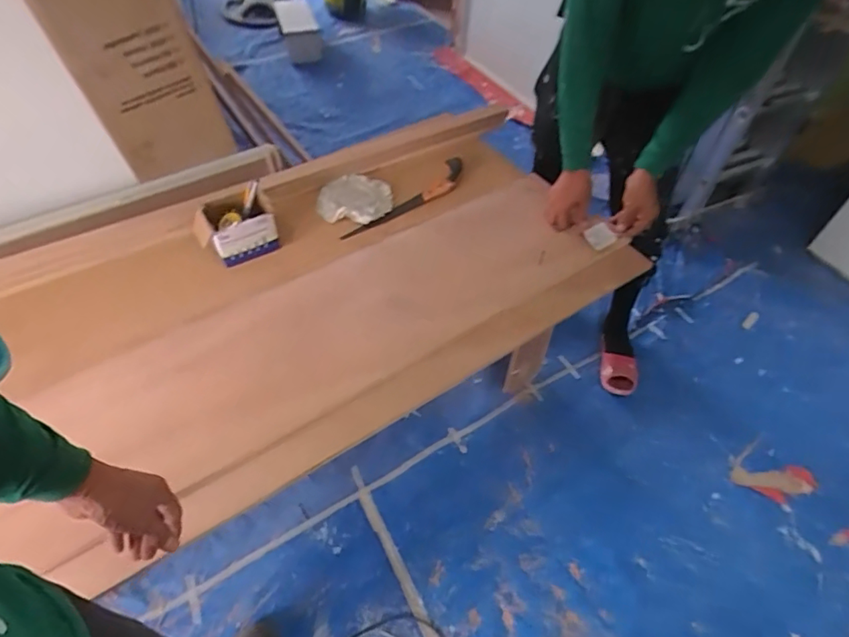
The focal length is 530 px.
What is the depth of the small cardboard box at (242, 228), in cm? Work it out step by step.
Opposite edges: (199, 243), (272, 208)
True size ~ 16.8 cm
Size in the image = sqrt((272 - 199)**2 + (243 - 208)**2) = 81 px
Depth = focal length * true size / size in the image = 530 * 16.8 / 81 = 109.9 cm
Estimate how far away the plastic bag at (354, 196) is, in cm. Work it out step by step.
Opposite edges: (317, 199), (393, 201)
True size ~ 17.8 cm
Size in the image = sqrt((393 - 317)**2 + (201 - 199)**2) = 76 px
Depth = focal length * true size / size in the image = 530 * 17.8 / 76 = 124.1 cm
